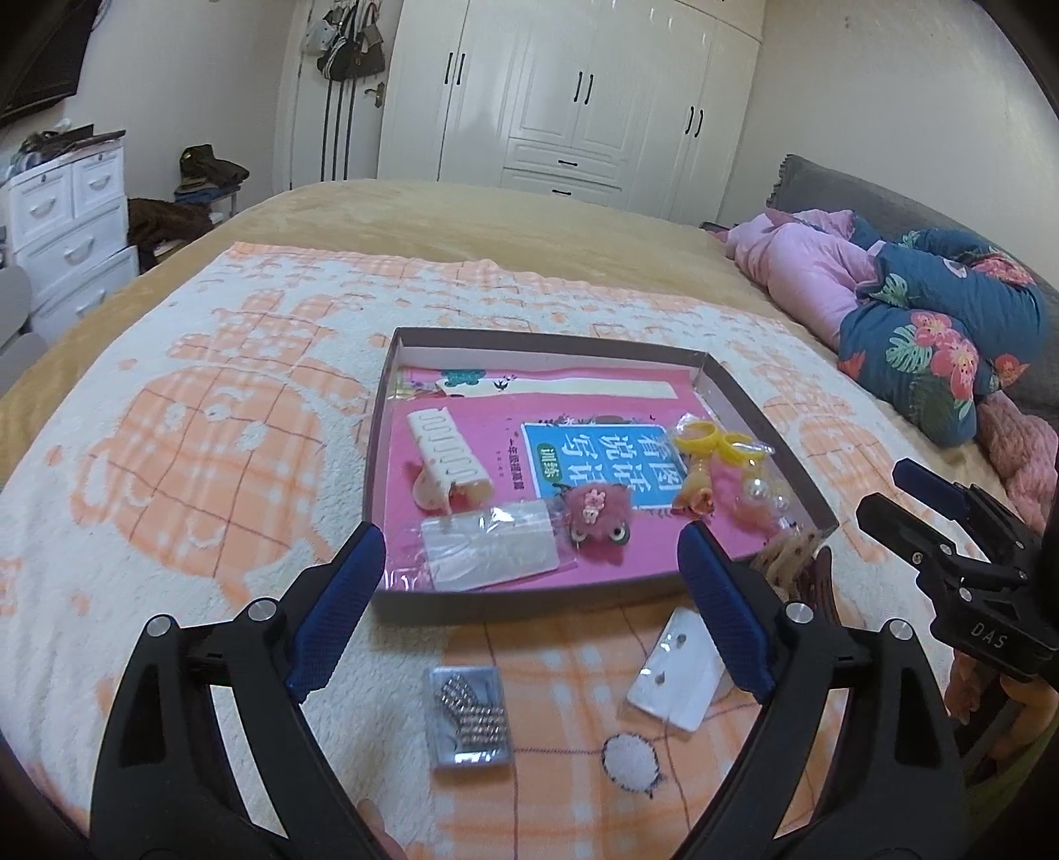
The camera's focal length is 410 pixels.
Where along the depth axis is the fuzzy pink charm, counting from the camera? (Unit: centimeters) Tell me briefly.
Somewhere near 21.4 centimeters.

What's the minimum gripper opening that fits around the fuzzy pink charm? (Unit: centimeters) Tell me briefly.
About 3.6 centimeters.

